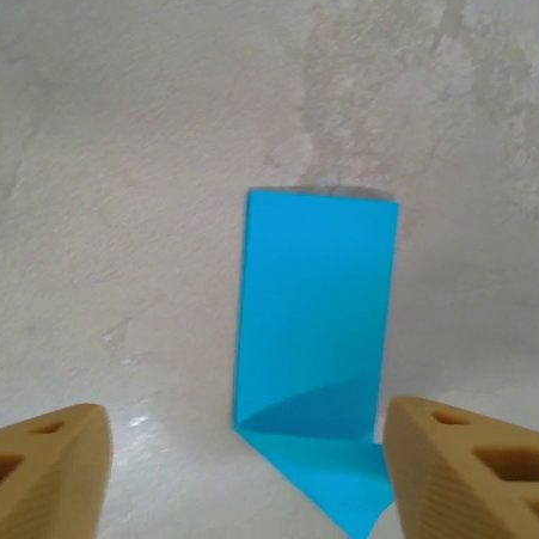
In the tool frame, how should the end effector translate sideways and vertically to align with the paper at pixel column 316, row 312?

Right 3.5 cm / down 5.2 cm.

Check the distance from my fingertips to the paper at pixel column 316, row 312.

13.2 cm.

